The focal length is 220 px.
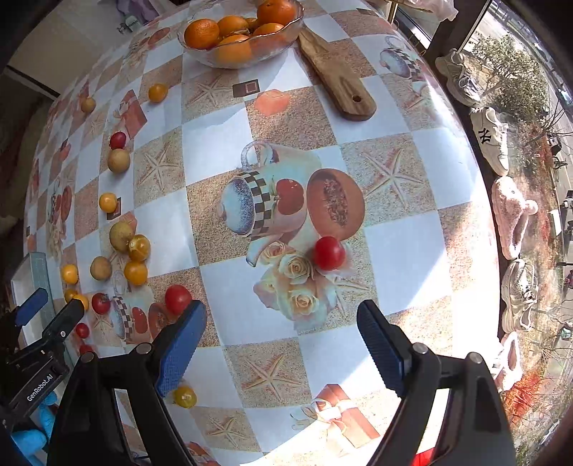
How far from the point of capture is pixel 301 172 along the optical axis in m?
0.156

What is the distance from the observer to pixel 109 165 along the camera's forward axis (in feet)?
0.522

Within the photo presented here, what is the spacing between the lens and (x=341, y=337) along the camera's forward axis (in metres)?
0.149

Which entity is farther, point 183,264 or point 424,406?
point 183,264

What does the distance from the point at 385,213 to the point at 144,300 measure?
21.6 cm

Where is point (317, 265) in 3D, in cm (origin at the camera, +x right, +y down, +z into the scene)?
(2.5, 1.4, 15.3)

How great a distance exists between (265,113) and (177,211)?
0.111 m

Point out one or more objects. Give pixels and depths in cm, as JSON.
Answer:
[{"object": "single red tomato", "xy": [328, 253], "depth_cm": 13.6}, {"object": "wooden board", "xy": [337, 82], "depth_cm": 14.6}]

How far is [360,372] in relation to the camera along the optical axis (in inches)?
5.70

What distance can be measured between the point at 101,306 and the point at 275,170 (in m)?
0.213

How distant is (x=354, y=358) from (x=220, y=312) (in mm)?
110

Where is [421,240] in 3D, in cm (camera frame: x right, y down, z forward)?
(10.4, -0.3, 14.0)

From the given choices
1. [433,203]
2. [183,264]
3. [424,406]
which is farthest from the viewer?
[183,264]

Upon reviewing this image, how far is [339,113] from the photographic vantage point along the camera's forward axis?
0.503ft

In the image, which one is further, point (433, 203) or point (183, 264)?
point (183, 264)

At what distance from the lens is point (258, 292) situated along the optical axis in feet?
0.517

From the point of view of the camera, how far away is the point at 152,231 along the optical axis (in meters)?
0.171

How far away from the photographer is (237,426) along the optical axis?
0.156m
